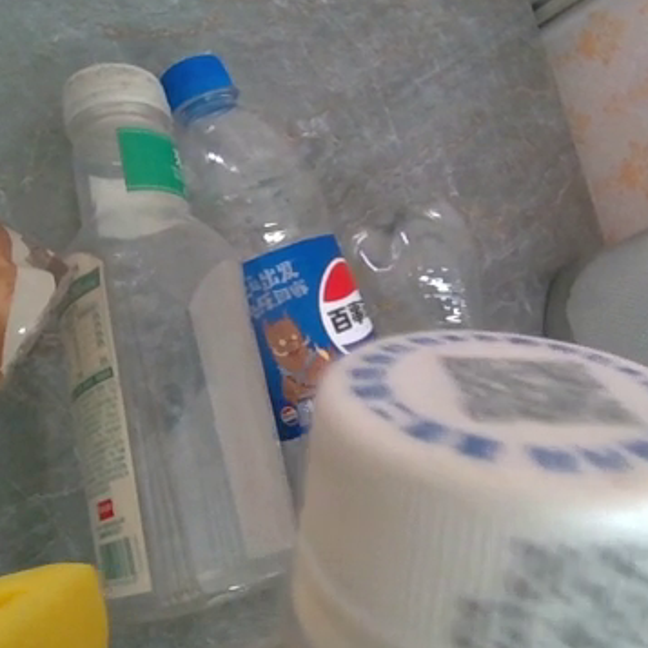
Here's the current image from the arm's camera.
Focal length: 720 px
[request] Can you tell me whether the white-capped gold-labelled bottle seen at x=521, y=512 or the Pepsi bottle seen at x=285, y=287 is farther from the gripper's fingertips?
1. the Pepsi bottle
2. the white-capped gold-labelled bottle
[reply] 1
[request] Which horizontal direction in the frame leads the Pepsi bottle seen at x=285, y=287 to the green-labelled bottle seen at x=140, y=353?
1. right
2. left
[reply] 2
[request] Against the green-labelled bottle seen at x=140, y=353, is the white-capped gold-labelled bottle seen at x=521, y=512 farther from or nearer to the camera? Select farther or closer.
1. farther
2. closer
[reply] 2
